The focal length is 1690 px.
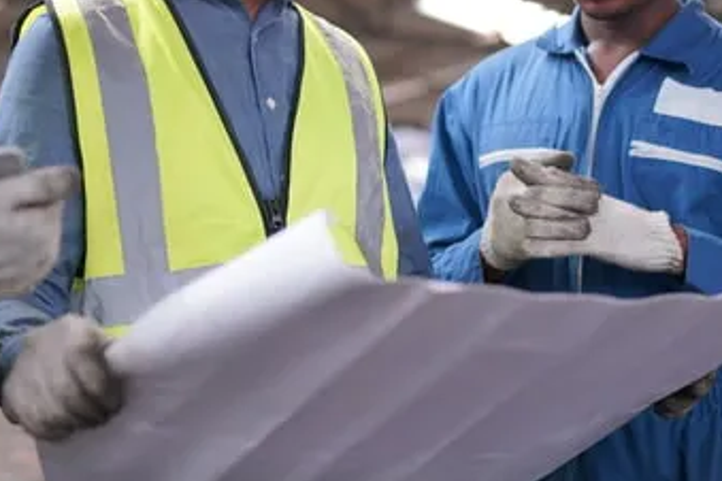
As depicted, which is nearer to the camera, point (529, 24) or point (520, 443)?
point (520, 443)

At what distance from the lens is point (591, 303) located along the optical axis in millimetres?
1422

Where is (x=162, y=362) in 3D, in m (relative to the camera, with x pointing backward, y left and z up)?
(-1.36, 0.16, -0.10)

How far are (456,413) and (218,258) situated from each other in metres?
0.31

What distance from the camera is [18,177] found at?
138cm

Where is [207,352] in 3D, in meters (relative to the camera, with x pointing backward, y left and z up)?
(-1.34, 0.12, -0.09)

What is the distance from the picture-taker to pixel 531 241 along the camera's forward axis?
6.50 ft

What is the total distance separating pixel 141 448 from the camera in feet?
4.80

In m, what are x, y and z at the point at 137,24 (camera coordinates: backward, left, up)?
(-1.77, 0.24, 0.23)

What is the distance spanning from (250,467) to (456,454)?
0.73 feet

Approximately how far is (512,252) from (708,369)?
37cm

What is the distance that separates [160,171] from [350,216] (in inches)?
9.3

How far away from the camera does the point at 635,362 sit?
159cm

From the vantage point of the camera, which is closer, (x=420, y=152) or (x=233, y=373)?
(x=233, y=373)

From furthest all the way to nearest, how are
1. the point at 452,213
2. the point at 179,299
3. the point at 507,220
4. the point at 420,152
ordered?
the point at 420,152
the point at 452,213
the point at 507,220
the point at 179,299

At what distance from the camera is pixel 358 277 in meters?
1.24

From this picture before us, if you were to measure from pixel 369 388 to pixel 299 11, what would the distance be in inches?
25.3

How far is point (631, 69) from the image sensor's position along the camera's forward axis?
7.60 feet

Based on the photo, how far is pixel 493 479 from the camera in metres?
1.72

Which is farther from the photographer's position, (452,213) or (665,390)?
(452,213)

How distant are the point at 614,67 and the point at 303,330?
1174 millimetres

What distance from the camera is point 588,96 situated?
7.65ft

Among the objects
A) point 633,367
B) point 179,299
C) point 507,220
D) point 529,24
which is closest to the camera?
point 179,299
